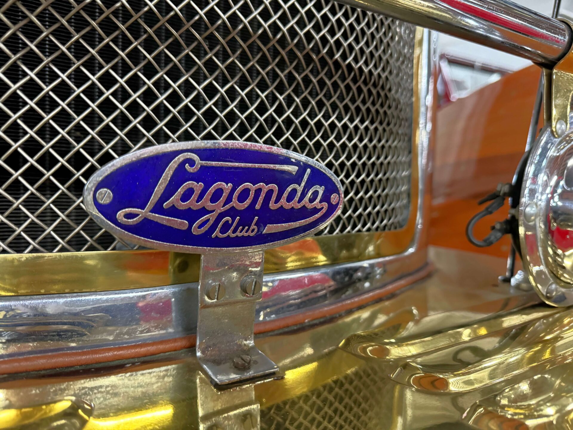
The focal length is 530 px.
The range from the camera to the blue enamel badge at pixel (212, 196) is 8.6 inches.
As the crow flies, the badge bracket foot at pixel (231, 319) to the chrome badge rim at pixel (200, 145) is 3.3 inches.
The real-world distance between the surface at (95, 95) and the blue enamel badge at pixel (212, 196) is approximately 2.8 inches.
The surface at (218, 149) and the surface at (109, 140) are 2.2 inches apart.
